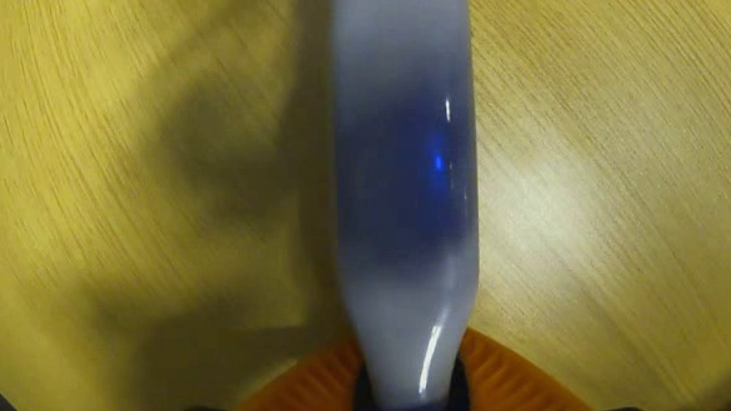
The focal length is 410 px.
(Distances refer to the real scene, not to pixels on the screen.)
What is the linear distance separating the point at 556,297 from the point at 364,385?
0.096m

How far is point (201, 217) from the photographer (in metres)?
0.154

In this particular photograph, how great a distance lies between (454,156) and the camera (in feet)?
0.278

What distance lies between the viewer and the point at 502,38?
0.131m

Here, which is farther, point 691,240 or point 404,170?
point 691,240

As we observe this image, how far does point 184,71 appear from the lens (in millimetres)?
141

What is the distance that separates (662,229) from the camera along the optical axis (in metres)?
0.141

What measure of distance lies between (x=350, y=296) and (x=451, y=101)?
5.7cm

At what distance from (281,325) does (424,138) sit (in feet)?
0.390

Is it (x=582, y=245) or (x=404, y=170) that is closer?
(x=404, y=170)

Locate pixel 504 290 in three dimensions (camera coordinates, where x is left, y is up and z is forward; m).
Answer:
(-0.054, -0.040, 0.151)

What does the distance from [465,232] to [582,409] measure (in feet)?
0.197

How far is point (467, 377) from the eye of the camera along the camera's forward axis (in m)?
0.097

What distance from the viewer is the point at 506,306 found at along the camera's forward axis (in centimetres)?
15.3

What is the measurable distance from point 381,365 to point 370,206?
0.046 m

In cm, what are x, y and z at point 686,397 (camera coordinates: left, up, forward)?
(-18.7, -15.0, 16.0)

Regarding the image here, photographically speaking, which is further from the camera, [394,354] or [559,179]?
[559,179]

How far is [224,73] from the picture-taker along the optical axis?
140mm

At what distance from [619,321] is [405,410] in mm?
121

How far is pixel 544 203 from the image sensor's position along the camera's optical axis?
0.143m

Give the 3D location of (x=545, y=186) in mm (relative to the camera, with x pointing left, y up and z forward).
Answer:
(-68, 7, 141)
